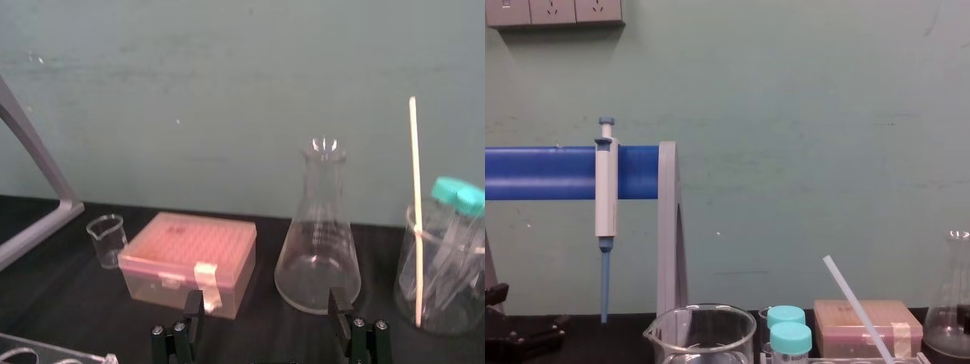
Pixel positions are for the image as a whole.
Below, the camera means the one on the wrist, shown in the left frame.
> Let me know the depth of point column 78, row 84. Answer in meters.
Around 0.713 meters.
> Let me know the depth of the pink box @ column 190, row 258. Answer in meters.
Around 0.289 meters.
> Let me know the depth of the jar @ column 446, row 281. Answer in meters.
Around 0.242 meters.
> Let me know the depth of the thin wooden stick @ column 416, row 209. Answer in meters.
Around 0.257 meters.
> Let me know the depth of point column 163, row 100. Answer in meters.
Around 0.681 meters.
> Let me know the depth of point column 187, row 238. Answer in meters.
Around 0.315 meters.
